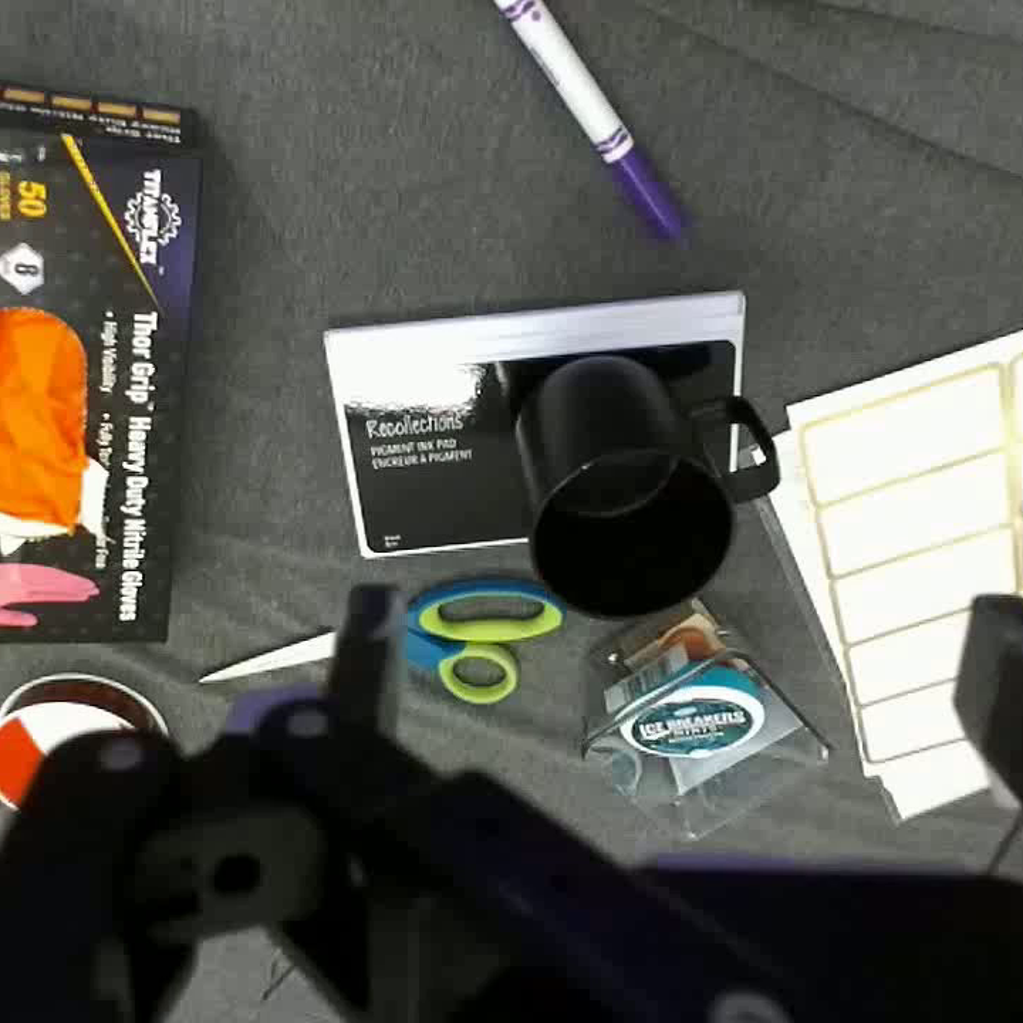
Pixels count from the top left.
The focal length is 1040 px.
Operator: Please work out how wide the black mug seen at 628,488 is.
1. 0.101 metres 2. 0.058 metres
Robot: 1. 0.101 metres
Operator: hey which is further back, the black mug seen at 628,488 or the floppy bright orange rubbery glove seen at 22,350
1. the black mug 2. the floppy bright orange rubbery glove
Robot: 1. the black mug
